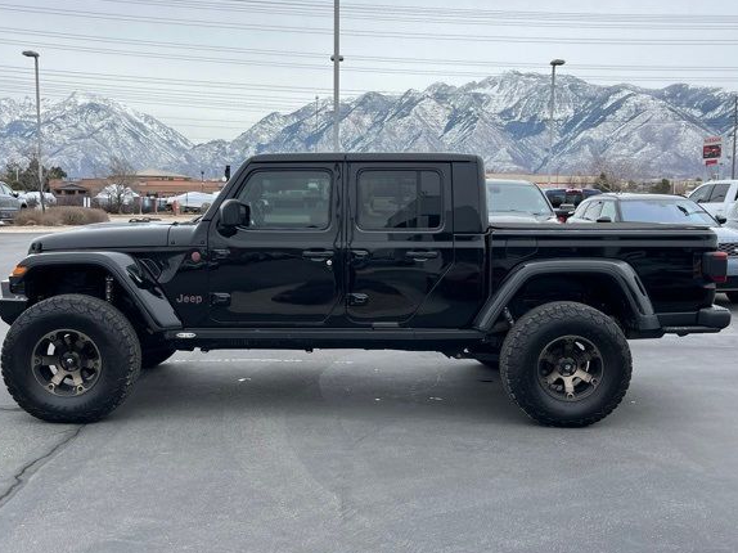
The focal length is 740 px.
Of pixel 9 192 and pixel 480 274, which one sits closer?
pixel 480 274

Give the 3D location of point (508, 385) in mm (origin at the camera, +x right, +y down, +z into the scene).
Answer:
(1006, 784, 5386)

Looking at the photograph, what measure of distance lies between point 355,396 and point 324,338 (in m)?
0.94

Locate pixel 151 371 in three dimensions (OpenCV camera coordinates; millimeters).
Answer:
(-2116, 918, 7173)

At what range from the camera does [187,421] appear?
5560 millimetres

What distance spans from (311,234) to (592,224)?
2175 millimetres

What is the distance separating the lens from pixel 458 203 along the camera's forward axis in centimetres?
560

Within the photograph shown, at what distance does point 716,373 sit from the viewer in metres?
7.22

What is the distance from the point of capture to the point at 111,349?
533cm

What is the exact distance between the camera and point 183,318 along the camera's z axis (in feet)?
18.3

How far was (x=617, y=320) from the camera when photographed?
5998 millimetres

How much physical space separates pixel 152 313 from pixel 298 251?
1.18 metres

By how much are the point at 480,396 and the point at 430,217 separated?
1716 mm

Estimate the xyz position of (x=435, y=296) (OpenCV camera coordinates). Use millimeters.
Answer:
(493, 148, 5547)

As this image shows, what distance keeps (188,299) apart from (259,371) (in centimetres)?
180

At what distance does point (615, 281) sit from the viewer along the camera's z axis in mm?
5476

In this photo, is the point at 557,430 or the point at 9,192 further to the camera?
the point at 9,192

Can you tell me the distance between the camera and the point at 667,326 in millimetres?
5644

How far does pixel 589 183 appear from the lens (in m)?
65.6

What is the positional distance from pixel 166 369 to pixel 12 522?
3461 millimetres
